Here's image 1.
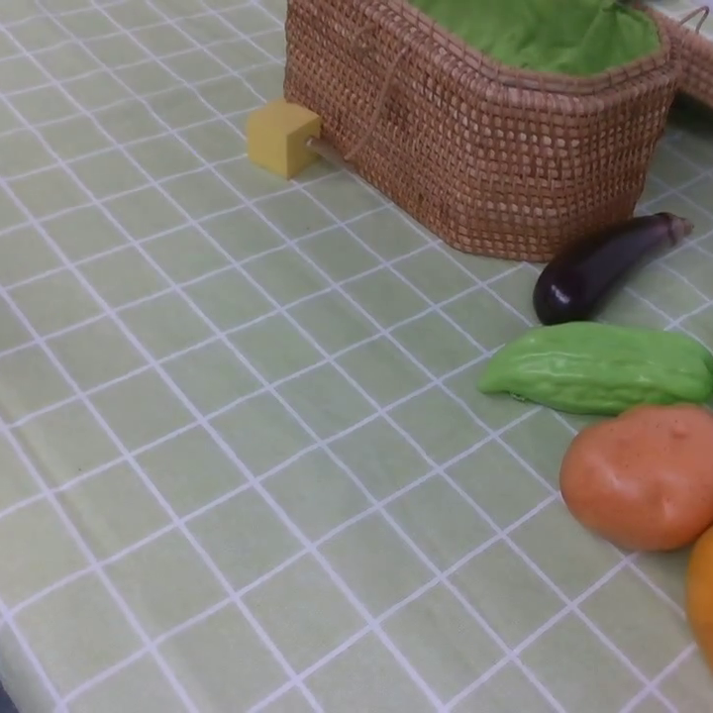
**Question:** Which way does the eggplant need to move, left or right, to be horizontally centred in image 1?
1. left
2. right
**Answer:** 1.

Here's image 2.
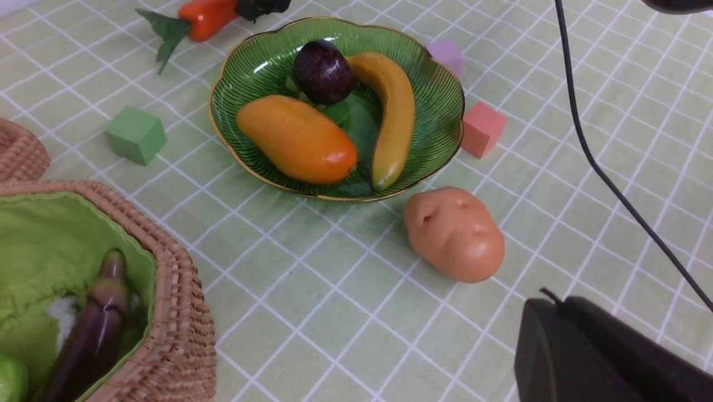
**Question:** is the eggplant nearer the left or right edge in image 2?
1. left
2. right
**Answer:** 1.

